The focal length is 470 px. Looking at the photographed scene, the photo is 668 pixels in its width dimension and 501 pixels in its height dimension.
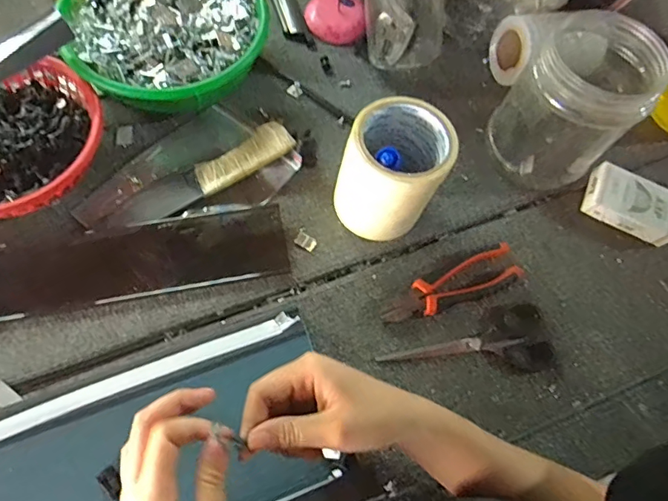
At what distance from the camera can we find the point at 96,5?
1.665ft

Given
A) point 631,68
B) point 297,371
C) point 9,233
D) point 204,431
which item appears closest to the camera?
point 204,431

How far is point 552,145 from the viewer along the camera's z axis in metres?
0.50

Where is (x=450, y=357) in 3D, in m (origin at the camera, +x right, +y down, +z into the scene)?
(0.111, 0.103, 0.476)

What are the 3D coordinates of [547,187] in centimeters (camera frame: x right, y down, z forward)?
(24.3, -7.3, 56.5)

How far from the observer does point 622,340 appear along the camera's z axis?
0.51 m

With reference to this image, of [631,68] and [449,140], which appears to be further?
[631,68]

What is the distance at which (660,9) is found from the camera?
0.68 m

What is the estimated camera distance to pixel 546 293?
0.52m

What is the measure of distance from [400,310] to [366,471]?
0.15 meters

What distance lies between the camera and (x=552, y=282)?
0.52 meters

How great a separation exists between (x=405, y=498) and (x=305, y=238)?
25.7 centimetres

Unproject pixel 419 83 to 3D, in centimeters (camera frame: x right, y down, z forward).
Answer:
(10.9, -21.7, 61.8)

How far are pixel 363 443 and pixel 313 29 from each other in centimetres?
53.4

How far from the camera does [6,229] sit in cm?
45.7

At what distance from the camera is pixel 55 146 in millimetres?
466

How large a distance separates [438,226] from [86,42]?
43.7cm

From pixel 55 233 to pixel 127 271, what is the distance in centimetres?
8.6

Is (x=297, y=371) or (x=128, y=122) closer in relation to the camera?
(x=297, y=371)

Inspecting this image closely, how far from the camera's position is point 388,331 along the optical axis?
47.7cm

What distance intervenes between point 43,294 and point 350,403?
31.9 cm

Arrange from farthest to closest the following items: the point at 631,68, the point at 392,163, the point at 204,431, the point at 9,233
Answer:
the point at 631,68, the point at 9,233, the point at 392,163, the point at 204,431
